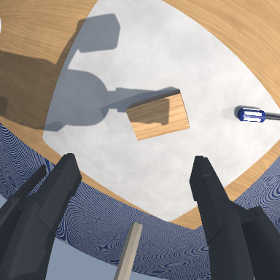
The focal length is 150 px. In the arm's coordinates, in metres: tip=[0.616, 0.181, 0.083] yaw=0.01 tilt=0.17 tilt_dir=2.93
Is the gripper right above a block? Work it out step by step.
Block: at (158, 115)
Spot straight below the gripper: (154, 117)
Offset right in the image: about 0.005 m
Offset up in the image: about 0.003 m
Image right, in the arm's axes = (cos(yaw), sin(yaw)) = (cos(0.01), sin(0.01)) = (1.000, 0.010)
Image up, in the arm's axes = (-sin(yaw), cos(yaw)) = (-0.010, 1.000)
Move = offset right * image right + offset up * image up = 0.005 * (1.000, 0.010) + 0.003 * (-0.010, 1.000) = (0.005, 0.003) m
Goal = tip + move = (0.616, 0.181) + (0.005, 0.003) = (0.621, 0.184) m
Distance to move = sqrt(0.005^2 + 0.003^2) = 0.006 m
Lined up (within 0.02 m)? 0.006 < 0.02, so yes
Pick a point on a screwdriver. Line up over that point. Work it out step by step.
Screwdriver: at (256, 116)
Spot straight below the gripper: (154, 117)
Offset right in the image: about 0.134 m
Offset up in the image: about 0.012 m
Image right, in the arm's axes = (cos(yaw), sin(yaw)) = (cos(0.01), sin(0.01)) = (1.000, 0.010)
Image up, in the arm's axes = (-sin(yaw), cos(yaw)) = (-0.010, 1.000)
Move = offset right * image right + offset up * image up = 0.134 * (1.000, 0.010) + 0.012 * (-0.010, 1.000) = (0.134, 0.013) m
Goal = tip + move = (0.616, 0.181) + (0.134, 0.013) = (0.750, 0.194) m
Distance to move = sqrt(0.134^2 + 0.013^2) = 0.135 m
Lined up to begin with (within 0.02 m)? 0.135 >= 0.02, so no
